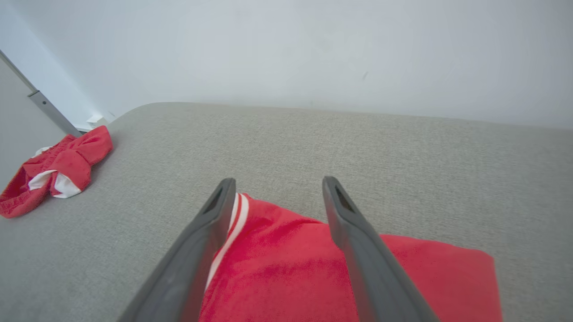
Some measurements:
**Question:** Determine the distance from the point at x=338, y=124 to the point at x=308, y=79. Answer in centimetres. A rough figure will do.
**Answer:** about 22 cm

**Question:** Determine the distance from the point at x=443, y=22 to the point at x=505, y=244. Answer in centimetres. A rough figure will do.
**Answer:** about 36 cm

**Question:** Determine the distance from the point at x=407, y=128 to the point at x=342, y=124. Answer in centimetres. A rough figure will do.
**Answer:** about 9 cm

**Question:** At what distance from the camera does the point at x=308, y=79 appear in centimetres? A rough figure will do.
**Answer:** about 50 cm

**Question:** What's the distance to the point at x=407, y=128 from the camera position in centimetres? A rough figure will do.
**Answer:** about 30 cm

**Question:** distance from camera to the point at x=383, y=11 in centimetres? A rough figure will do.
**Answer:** about 36 cm

